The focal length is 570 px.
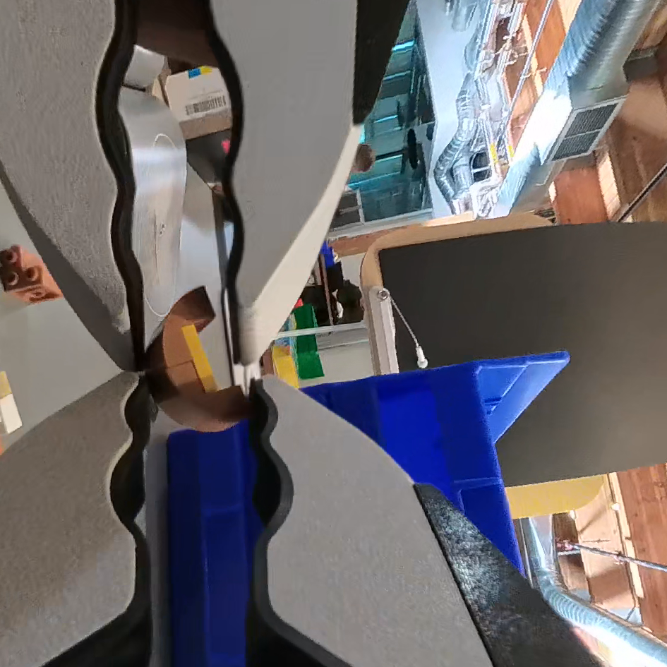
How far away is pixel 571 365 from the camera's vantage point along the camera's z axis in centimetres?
73.2

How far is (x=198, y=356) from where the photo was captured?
123 millimetres

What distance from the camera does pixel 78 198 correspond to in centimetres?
11.0

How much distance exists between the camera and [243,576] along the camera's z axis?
0.276 metres
